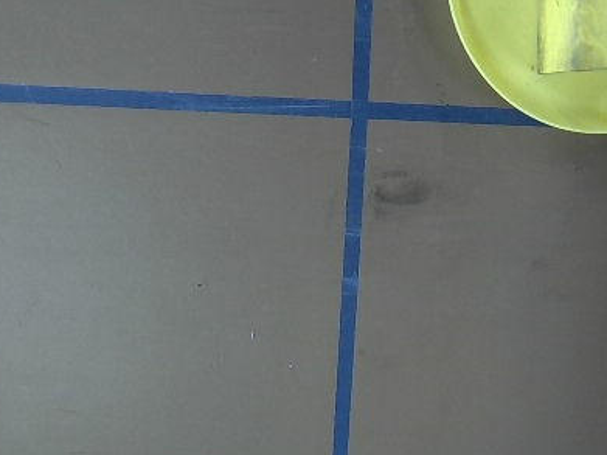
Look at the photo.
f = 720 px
depth from camera for the yellow plate at pixel 499,47
Roughly is fine.
Answer: The range from the camera to the yellow plate at pixel 499,47 is 414 millimetres.
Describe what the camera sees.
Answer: A grey-brown surface is crossed by two strips of blue tape, with a dark smudge near where they meet. Part of a round yellow dish shows in the upper right corner, with a yellowish, dark-smudged item in it.
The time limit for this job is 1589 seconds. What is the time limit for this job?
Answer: The time limit for this job is 1589 seconds.
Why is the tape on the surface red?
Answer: It isn't red; it's blue.
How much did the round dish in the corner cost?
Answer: Can't tell from the photo.
